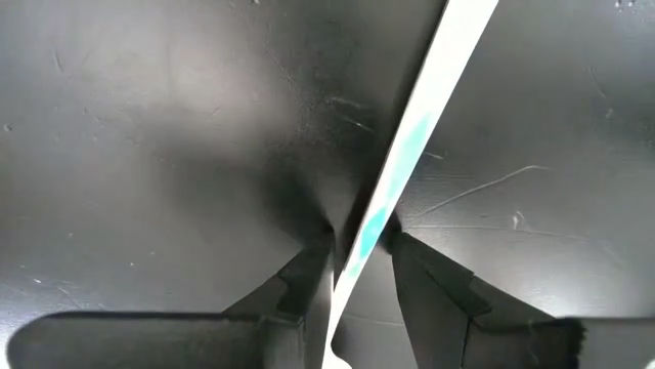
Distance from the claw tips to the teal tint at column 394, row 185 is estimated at 2.4 centimetres.
